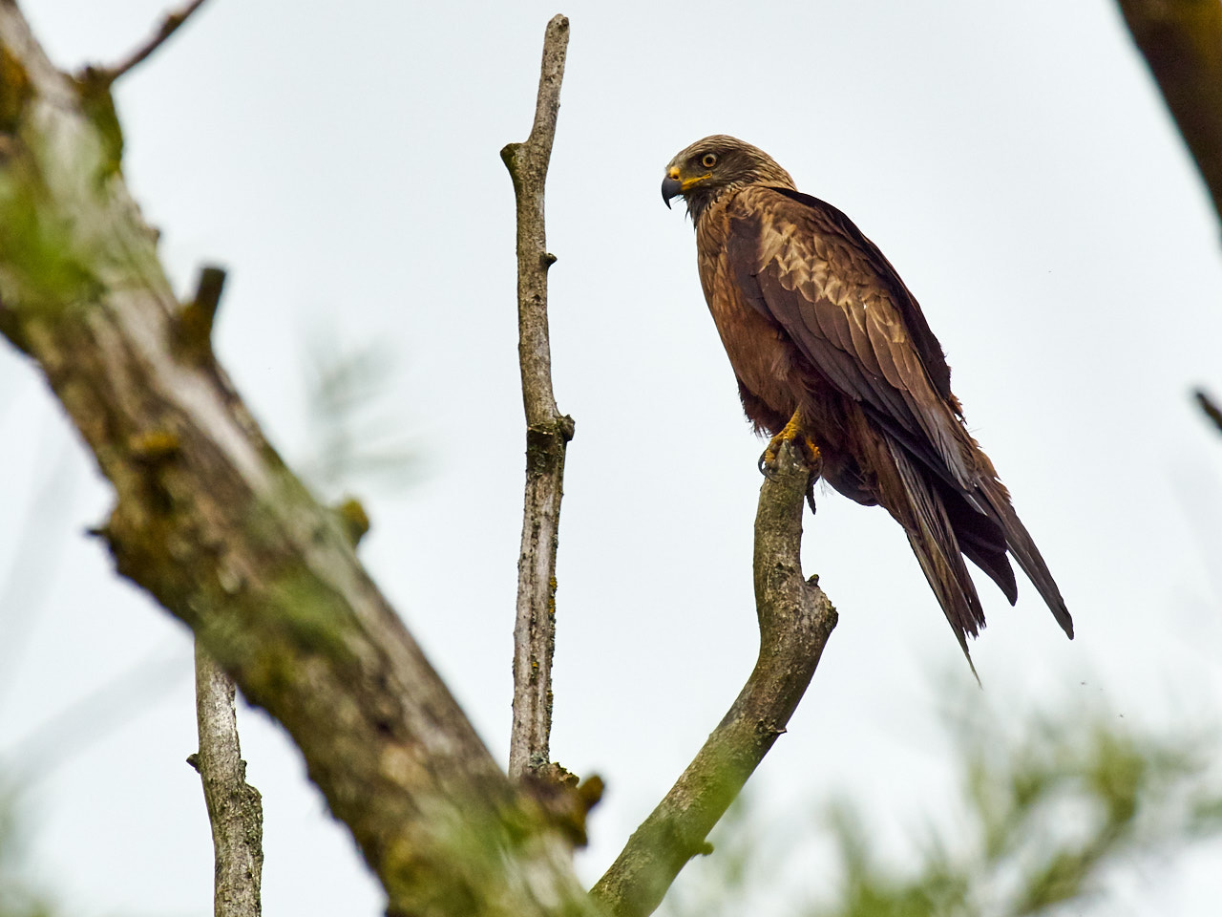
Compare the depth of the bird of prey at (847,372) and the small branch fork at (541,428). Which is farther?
bird of prey
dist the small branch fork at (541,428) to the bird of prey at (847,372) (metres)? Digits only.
0.443
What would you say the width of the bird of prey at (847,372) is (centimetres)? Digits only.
17.1
